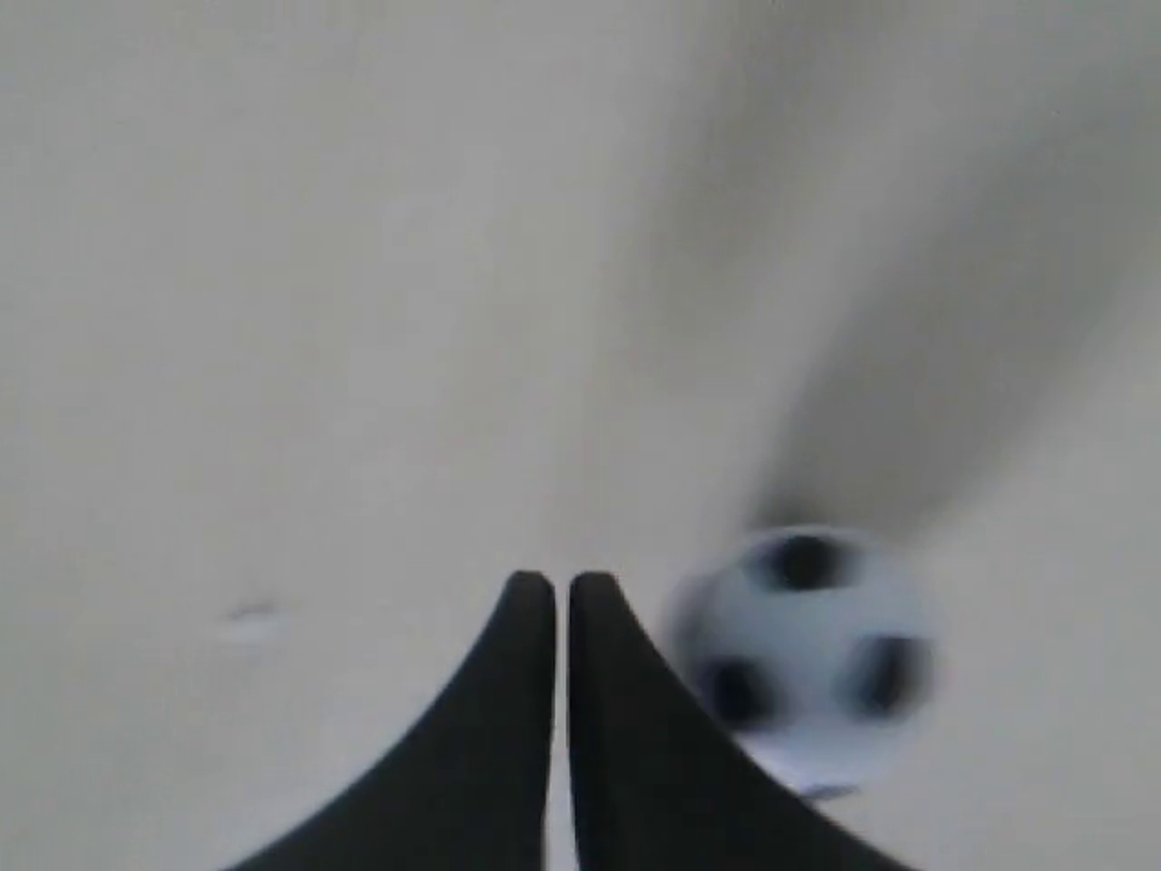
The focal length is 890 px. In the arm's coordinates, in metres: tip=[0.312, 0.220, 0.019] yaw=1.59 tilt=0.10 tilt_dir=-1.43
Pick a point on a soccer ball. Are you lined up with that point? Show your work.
Soccer ball: at (800, 643)
Going straight down, the gripper lands at: (585, 562)
Error right in the image ≈ 0.026 m
Error up in the image ≈ 0.010 m (measured in the arm's xy plane; from this camera angle, the point appears below the landing spot)
Image right, in the arm's axes = (cos(yaw), sin(yaw)) = (cos(1.59), sin(1.59)) = (-0.019, 1.000)
Image up, in the arm's axes = (-sin(yaw), cos(yaw)) = (-1.000, -0.019)
Move = error right · image right + error up · image up = 0.026 · (-0.019, 1.000) + 0.010 · (-1.000, -0.019) = (-0.010, 0.026) m
Goal = tip + move = (0.312, 0.220) + (-0.010, 0.026) = (0.302, 0.246) m
Distance to move = √((-0.010)² + 0.026²) = 0.028 m
Lined up (within 0.02 m)? 0.028 ≥ 0.02, so no
